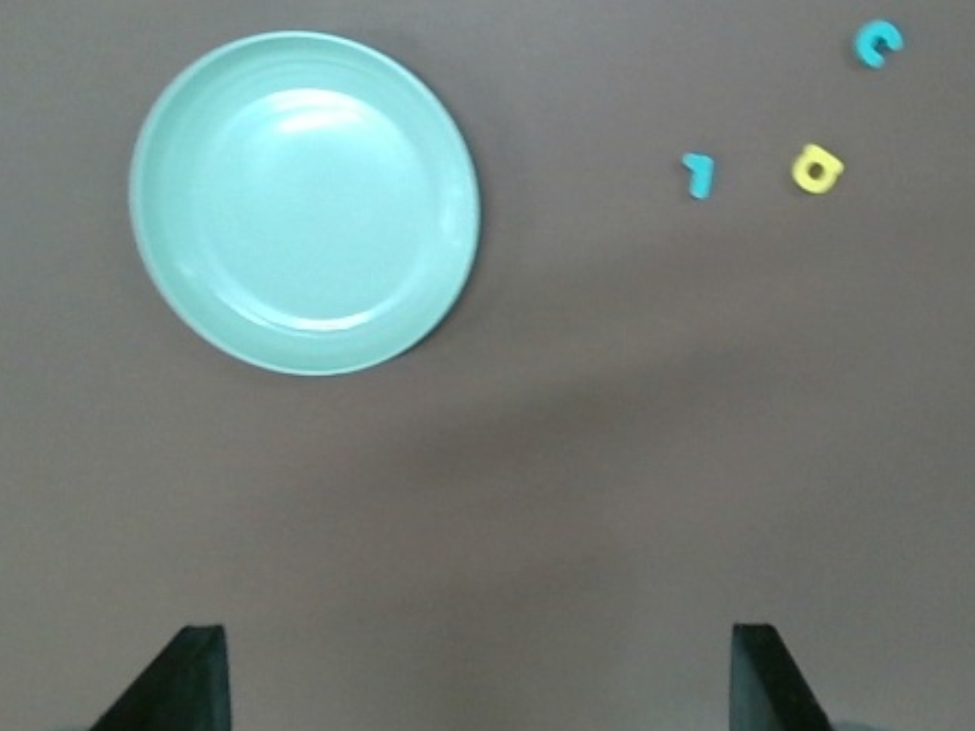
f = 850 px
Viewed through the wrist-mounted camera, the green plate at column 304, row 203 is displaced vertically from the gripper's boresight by 102 mm up.
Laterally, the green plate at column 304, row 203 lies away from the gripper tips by 128 mm left.
